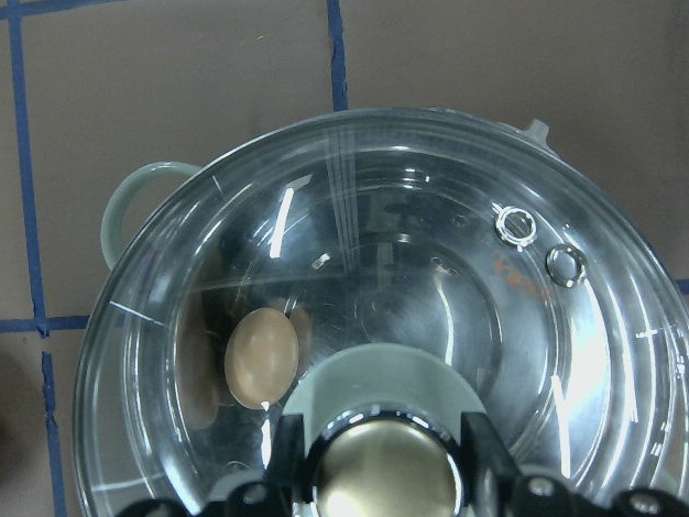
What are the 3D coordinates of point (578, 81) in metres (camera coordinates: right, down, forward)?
(0.153, -0.116, 0.330)

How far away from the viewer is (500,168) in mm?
222

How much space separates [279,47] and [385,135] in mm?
177

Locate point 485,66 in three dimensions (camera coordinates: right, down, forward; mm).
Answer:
(94, -128, 338)

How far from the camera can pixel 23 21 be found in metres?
0.381

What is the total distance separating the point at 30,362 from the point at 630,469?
404 millimetres

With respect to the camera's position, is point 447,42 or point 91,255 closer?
point 447,42

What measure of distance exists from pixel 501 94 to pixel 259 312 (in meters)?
0.213

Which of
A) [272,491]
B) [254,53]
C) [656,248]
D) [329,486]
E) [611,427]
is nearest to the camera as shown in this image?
[272,491]

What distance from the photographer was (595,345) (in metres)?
0.232

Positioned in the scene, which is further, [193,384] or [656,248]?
[656,248]

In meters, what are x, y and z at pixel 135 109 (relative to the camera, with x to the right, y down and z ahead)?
(-0.152, -0.109, 0.372)

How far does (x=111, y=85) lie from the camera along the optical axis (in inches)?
14.70

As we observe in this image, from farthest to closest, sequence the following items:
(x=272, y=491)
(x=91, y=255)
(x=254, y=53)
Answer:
(x=91, y=255), (x=254, y=53), (x=272, y=491)

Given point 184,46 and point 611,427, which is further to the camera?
point 184,46

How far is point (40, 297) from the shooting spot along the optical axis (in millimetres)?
389

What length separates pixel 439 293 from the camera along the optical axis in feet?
0.982

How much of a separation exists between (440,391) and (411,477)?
0.032m

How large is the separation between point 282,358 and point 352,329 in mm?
49

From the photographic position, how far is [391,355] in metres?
0.166

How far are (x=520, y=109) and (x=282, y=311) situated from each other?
0.204 meters

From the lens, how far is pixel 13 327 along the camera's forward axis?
39.3 cm

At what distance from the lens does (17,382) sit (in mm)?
394
